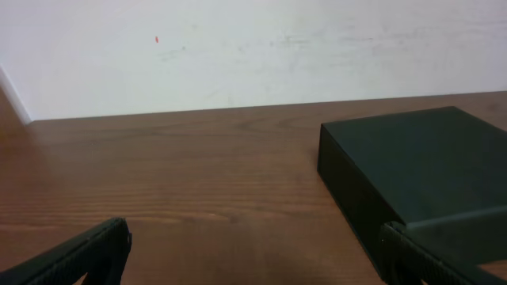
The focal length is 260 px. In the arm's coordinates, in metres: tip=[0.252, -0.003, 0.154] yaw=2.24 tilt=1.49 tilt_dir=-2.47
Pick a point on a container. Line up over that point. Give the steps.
Container: pixel (419, 171)
Spot straight below the gripper: below the image
Error right in the image ≈ 0.156 m
Error up in the image ≈ 0.136 m
Image right, in the arm's axes = (cos(yaw), sin(yaw)) = (cos(2.24), sin(2.24)) = (-0.620, 0.784)
Image up, in the arm's axes = (-sin(yaw), cos(yaw)) = (-0.784, -0.620)
Move = error right × image right + error up × image up = 0.156 × (-0.620, 0.784) + 0.136 × (-0.784, -0.620) = (-0.203, 0.038) m
New position = tip + move = (0.252, -0.003) + (-0.203, 0.038) = (0.049, 0.035) m
Distance to move = √((-0.203)² + 0.038²) = 0.207 m
Lined up to begin with (within 0.02 m)? 0.207 ≥ 0.02, so no
